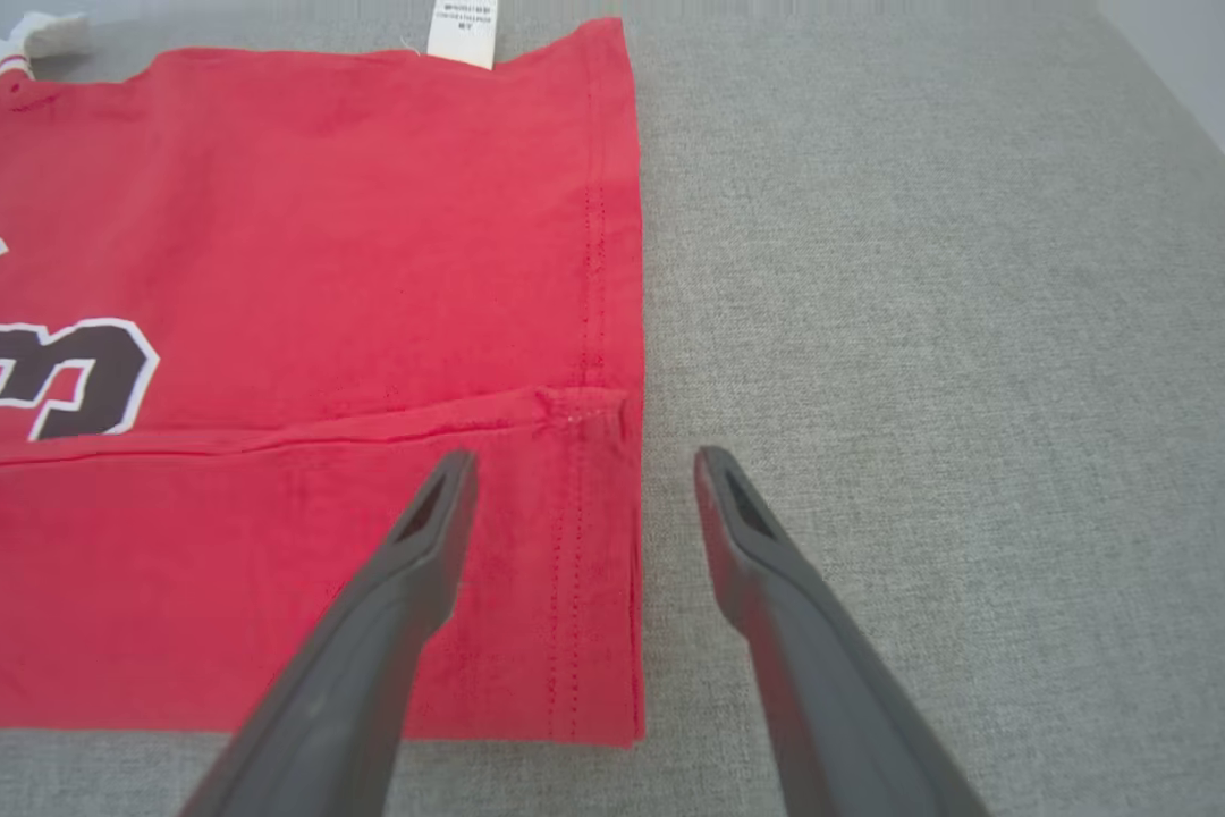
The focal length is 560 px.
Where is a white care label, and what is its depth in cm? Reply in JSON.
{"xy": [461, 32], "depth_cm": 22.9}
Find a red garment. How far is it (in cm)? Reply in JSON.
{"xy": [273, 281], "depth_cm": 18.4}
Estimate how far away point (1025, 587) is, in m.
0.14
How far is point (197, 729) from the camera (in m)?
0.14
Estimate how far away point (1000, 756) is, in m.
0.13
